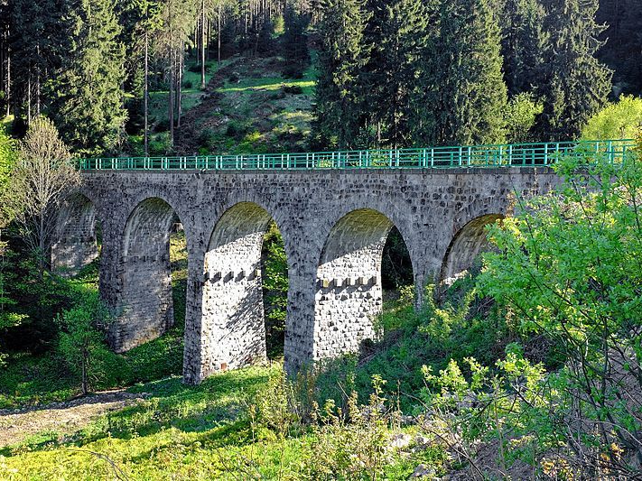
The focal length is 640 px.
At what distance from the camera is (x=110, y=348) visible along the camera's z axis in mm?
30862

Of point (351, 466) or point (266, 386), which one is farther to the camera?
point (266, 386)

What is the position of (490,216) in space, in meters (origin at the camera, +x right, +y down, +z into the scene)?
(3.92, -0.56, 14.71)

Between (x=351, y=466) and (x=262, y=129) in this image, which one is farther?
(x=262, y=129)

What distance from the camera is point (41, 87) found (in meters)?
42.4

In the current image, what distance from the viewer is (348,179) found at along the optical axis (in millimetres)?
18495

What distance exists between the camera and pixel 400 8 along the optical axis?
107ft

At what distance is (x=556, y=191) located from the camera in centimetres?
696

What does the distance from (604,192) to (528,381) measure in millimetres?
2105

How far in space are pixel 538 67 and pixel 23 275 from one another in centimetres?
3080

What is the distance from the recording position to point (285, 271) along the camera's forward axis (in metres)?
32.4

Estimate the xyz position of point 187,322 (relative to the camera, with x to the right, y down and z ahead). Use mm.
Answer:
(-5406, 3325, 25863)

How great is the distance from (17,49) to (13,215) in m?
20.9

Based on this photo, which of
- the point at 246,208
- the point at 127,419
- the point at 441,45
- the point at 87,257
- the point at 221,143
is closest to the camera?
the point at 127,419

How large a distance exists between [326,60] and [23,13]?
82.9 feet

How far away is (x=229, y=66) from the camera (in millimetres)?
69440

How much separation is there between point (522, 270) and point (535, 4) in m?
45.3

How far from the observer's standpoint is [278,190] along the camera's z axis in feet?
69.9

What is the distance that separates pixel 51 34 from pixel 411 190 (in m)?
35.7

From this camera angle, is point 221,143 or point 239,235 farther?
point 221,143

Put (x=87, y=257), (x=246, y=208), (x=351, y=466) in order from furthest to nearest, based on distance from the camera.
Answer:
(x=87, y=257) > (x=246, y=208) > (x=351, y=466)

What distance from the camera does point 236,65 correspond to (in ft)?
228

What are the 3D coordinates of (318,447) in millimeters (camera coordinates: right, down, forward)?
(-36, 2786, 8602)
